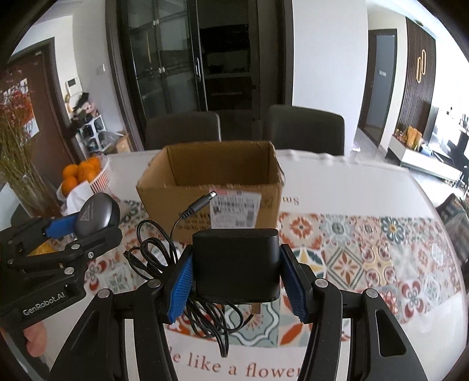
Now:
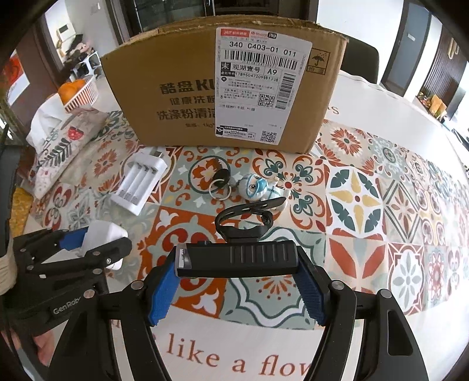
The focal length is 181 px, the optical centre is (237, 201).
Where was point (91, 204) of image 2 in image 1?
[127, 275]
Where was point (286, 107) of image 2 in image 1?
[251, 225]
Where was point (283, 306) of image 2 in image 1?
[255, 334]
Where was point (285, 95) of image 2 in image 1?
[250, 220]
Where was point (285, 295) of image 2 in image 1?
[256, 328]
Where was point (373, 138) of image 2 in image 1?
[325, 217]
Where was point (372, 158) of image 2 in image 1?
[321, 236]
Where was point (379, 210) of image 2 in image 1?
[322, 273]
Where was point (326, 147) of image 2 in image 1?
[285, 236]
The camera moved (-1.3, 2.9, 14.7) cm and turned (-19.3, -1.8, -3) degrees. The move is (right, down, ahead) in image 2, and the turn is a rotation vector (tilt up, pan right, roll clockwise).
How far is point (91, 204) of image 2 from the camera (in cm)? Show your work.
Same point in image 1: (127, 275)
Lens distortion: too large to triangulate
Estimated depth ≈ 20.1 cm
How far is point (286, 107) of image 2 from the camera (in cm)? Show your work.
Same point in image 1: (251, 225)
Lens distortion: too large to triangulate
Estimated depth ≈ 15.2 cm
